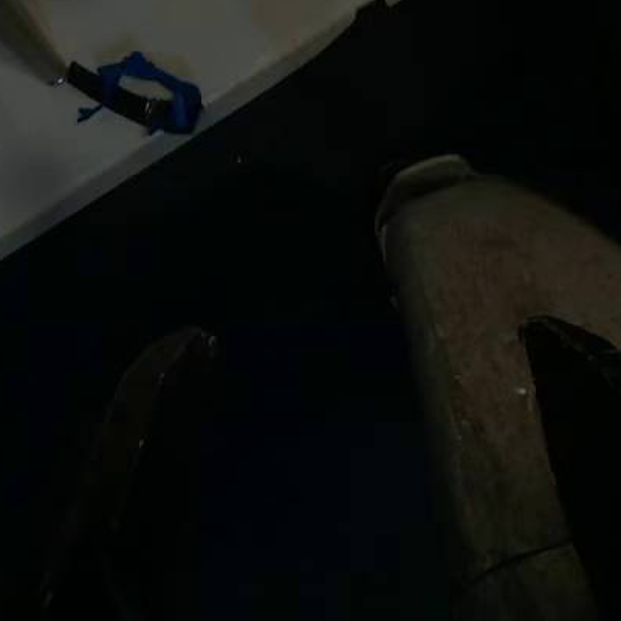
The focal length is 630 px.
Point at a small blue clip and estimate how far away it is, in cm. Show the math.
Position in the image: (138, 96)
Endpoints: (61, 79), (201, 103)
Size in pixels = √((201 - 61)² + (103 - 79)²) = 142 px
Real size ≈ 8.8 cm
Distance = focal length × real size / size in pixels = 630 × 8.8 / 142 = 39.0 cm
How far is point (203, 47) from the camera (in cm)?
40.7
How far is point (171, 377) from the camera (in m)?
0.089
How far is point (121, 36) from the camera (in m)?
0.399
